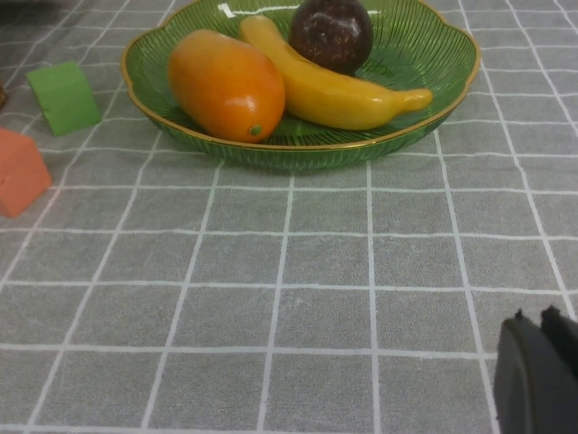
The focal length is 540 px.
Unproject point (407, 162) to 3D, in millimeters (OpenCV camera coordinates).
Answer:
(77, -36, 353)

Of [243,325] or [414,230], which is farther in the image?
[414,230]

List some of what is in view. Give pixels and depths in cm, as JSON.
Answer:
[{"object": "plate", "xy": [443, 115], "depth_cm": 32.5}]

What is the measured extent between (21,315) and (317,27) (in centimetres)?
26.4

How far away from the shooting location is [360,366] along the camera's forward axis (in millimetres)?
244

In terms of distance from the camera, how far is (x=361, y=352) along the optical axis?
249 millimetres

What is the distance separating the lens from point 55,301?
287mm

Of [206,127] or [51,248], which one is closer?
[51,248]

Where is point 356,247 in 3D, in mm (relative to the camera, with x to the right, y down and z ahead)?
(37, 17, 301)

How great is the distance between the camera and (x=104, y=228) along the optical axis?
327 mm

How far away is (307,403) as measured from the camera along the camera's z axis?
0.233 m

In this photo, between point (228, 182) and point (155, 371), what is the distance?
0.447ft

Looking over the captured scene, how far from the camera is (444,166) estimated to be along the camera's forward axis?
349 millimetres

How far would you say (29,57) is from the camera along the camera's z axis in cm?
50.0

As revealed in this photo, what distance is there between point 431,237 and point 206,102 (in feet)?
0.529

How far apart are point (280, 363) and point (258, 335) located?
0.76 inches

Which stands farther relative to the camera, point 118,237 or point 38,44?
point 38,44

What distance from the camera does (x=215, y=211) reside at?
0.332 m
